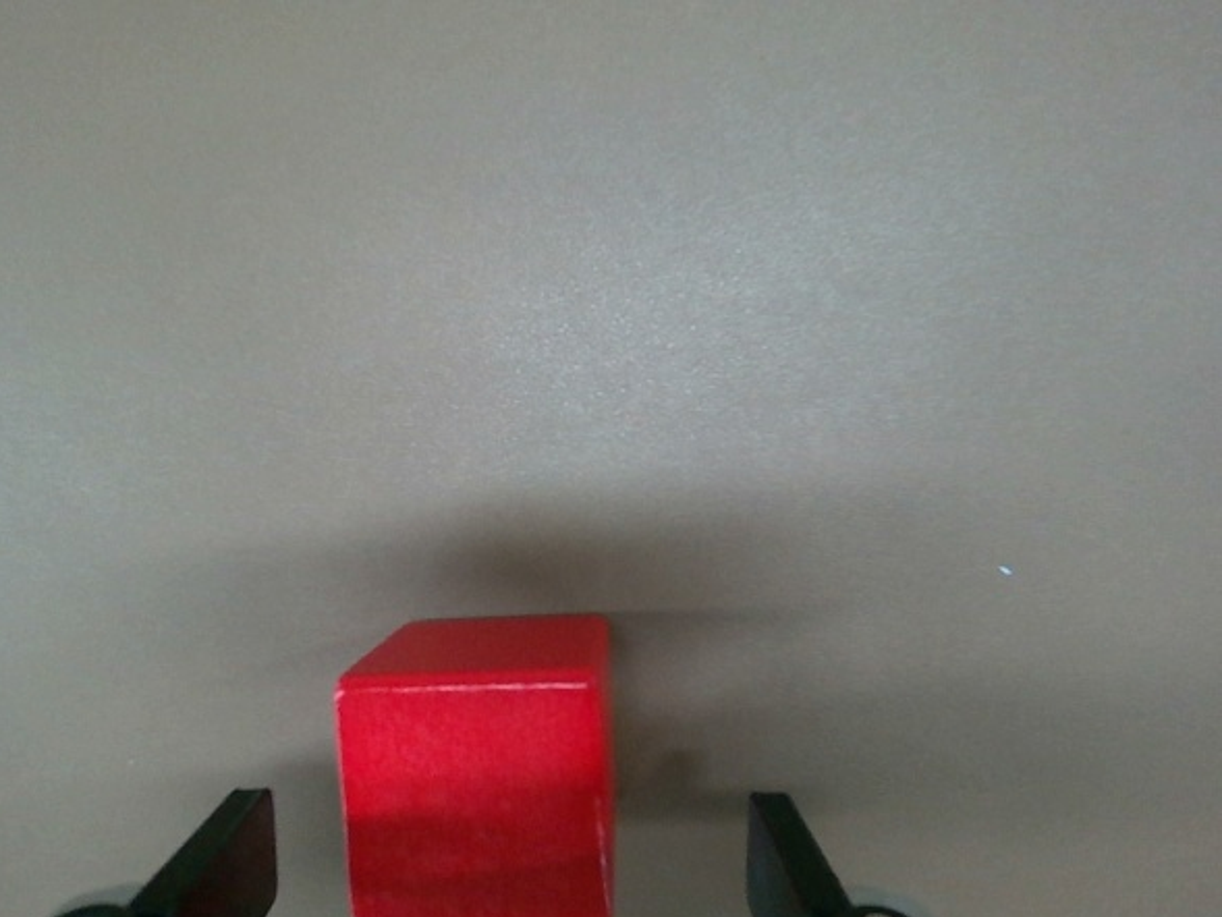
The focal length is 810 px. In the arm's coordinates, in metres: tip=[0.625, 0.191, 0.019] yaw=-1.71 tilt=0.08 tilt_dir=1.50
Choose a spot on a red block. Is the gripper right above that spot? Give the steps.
Red block: pixel (478, 772)
Where the gripper would land: (514, 810)
Gap right in the image ≈ -0.001 m
Gap up in the image ≈ 0.021 m
Image right, in the arm's axes = (cos(yaw), sin(yaw)) = (cos(-1.71), sin(-1.71)) = (-0.139, -0.990)
Image up, in the arm's axes = (-sin(yaw), cos(yaw)) = (0.990, -0.139)
Move = gap right × image right + gap up × image up = -0.001 × (-0.139, -0.990) + 0.021 × (0.990, -0.139) = (0.021, -0.002) m
Goal = tip + move = (0.625, 0.191) + (0.021, -0.002) = (0.646, 0.189) m
Distance to move = √(0.021² + (-0.002)²) = 0.021 m
Lined up (within 0.02 m)? 0.021 ≥ 0.02, so no
